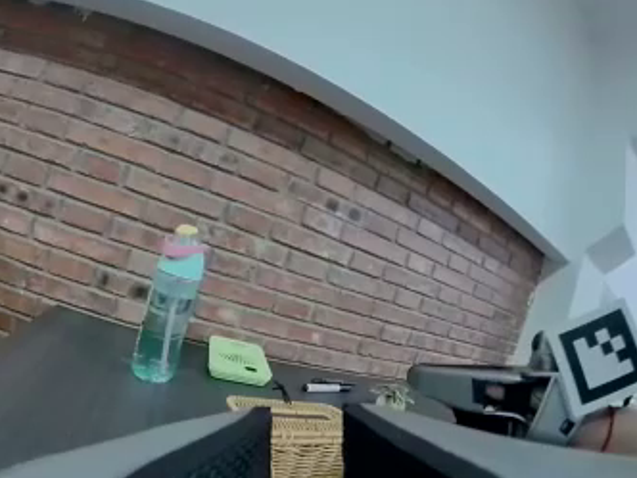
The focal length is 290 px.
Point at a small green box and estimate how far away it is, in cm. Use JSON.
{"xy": [238, 361], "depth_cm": 58.8}
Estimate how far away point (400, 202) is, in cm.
84.3
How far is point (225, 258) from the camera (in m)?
0.68
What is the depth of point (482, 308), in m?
1.05
